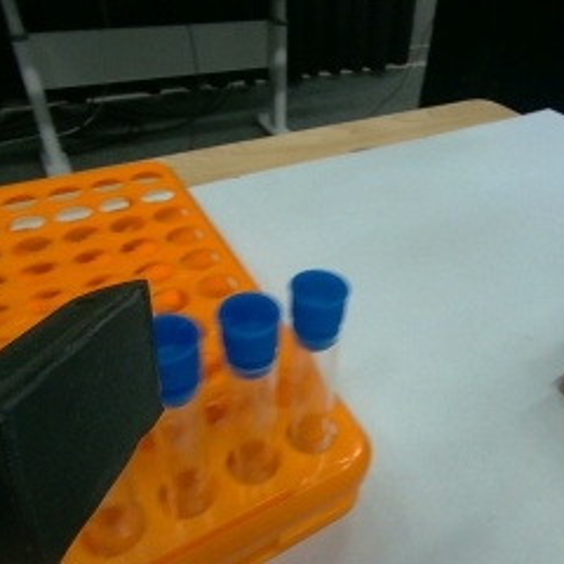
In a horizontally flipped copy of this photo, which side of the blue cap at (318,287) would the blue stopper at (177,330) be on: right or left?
right
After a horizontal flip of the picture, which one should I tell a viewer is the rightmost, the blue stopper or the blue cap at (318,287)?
the blue stopper
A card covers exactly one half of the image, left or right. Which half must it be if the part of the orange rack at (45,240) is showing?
right
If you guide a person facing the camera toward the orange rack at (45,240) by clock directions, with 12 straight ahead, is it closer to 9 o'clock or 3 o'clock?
3 o'clock
